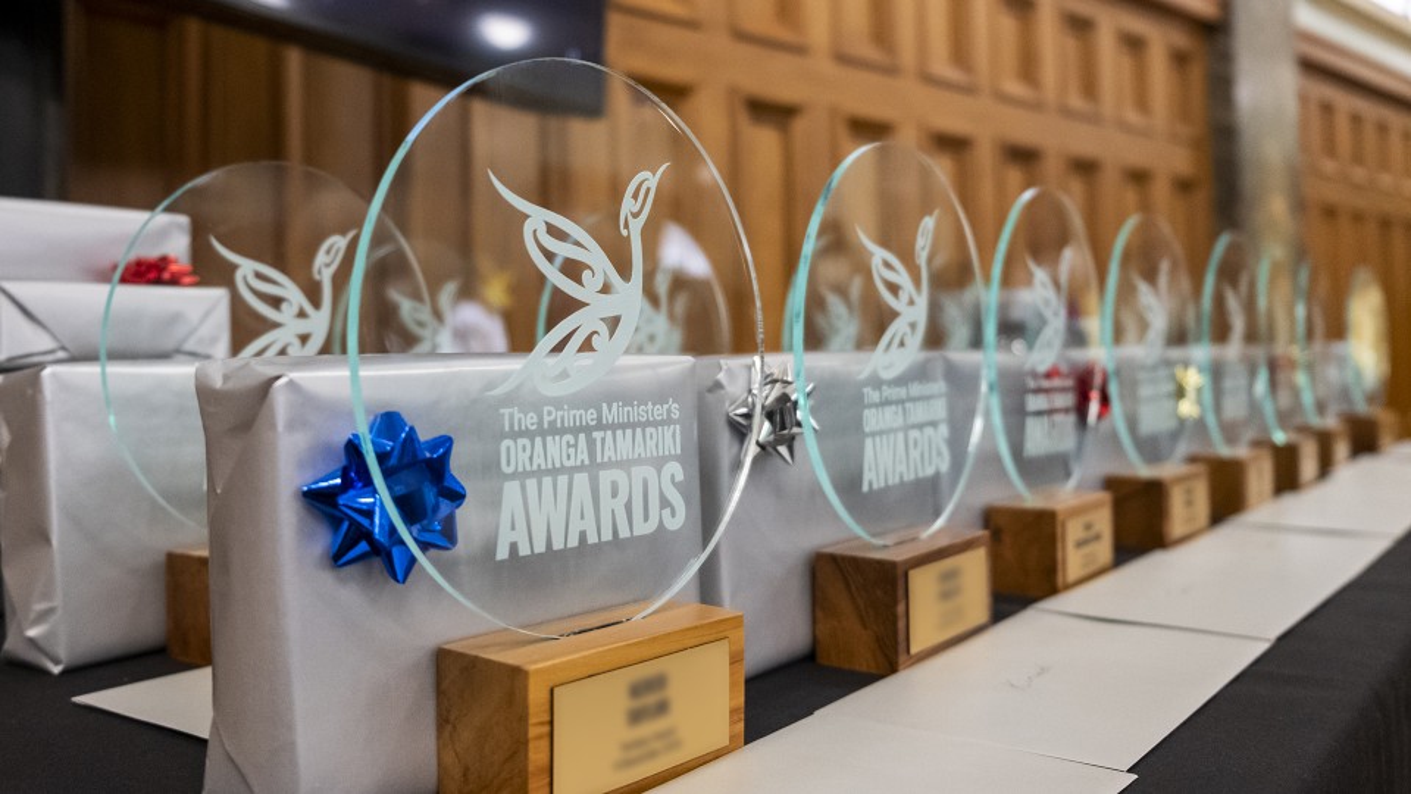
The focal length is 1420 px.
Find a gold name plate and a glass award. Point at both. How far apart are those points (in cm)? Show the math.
Gold name plate: at (947, 599), depth ≈ 64.0 cm
Glass award: at (892, 408), depth ≈ 63.2 cm
Gap across the image ≈ 9.0 cm
Depth gap = 64.0 − 63.2 = 0.8 cm
Straight-line distance = √(gap across the image² + depth gap²) = √(9.0² + 0.8²) = 9.0 cm
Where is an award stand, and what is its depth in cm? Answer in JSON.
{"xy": [898, 599], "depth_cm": 60.0}
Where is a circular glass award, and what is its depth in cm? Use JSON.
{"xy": [572, 337], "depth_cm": 48.5}
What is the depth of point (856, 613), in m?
0.62
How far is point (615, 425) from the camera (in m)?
0.50
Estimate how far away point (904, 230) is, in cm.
63.6
